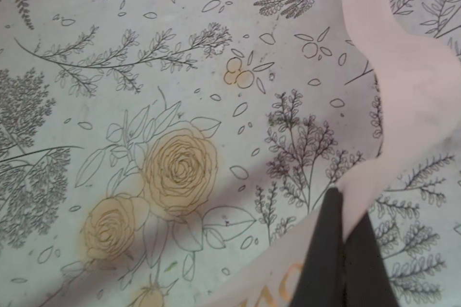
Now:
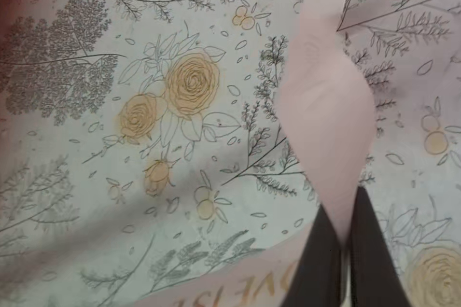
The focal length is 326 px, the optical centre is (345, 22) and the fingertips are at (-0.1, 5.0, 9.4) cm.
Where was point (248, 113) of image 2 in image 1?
[264, 200]
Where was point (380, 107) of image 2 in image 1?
[435, 166]
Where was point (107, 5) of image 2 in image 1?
[47, 80]
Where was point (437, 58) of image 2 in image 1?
out of view
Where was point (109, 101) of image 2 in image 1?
[64, 214]
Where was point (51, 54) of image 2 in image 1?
out of view
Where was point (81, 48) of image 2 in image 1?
[15, 144]
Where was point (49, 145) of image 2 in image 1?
out of view
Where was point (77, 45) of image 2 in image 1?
[9, 141]
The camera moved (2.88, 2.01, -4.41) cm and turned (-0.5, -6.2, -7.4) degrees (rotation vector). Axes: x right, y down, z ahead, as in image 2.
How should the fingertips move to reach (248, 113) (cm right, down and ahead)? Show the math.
Match in image 1: (264, 200)
Lens distortion: small
Corrected for the turn = (264, 200) rotated by (0.5, 6.2, 7.4) degrees = (280, 183)
Shift in y = 183 - 113 = 70 px
Pixels from centre = 183 - 22 = 161 px
Depth = (focal length × move down - pixels from centre × move ahead) / shift = (326 × 2.01 - 161 × (-4.41)) / 70 = (655.26 - (-710.01)) / 70 = 1365.27 / 70 = 19.5 cm
Right of the camera ≈ -5.7 cm
Down from the camera ≈ 5.1 cm
Offset = (right, down, depth) - fingertips = (-5.7, 5.1, 19.5) - (-0.1, 5.0, 9.4) = (-5.6, 0.1, 10.1) cm
If I closed now, would that point be between the fingertips? no
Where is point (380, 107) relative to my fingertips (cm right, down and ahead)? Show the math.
Match in image 1: (435, 166)
Lens distortion: small
Corrected for the turn = (435, 166) rotated by (0.5, 6.2, 7.4) degrees = (454, 180)
Shift in x = 454 - 380 = 74 px
Pixels from centre = 454 - 345 = 109 px
Depth = (focal length × move right - pixels from centre × move ahead) / shift = (326 × 2.88 - 109 × (-4.41)) / 74 = (938.88 - (-480.69)) / 74 = 1419.57 / 74 = 19.2 cm
Right of the camera ≈ 2.1 cm
Down from the camera ≈ 4.7 cm
Offset = (right, down, depth) - fingertips = (2.1, 4.7, 19.2) - (-0.1, 5.0, 9.4) = (2.2, -0.3, 9.8) cm
If I closed now, would that point be between the fingertips? no
